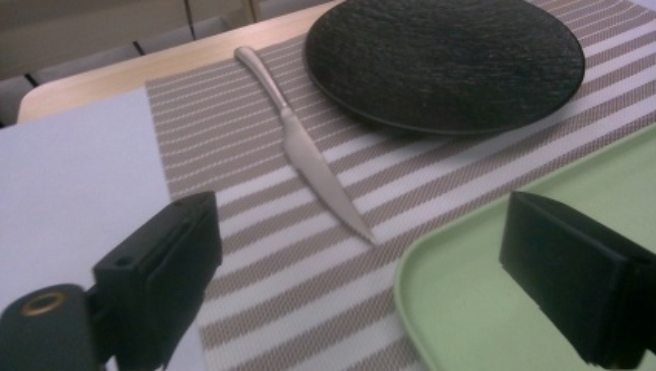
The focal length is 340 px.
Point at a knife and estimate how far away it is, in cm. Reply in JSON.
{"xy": [305, 147], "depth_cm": 22.8}
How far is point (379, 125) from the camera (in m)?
0.240
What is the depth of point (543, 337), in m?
0.151
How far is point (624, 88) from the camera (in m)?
0.250
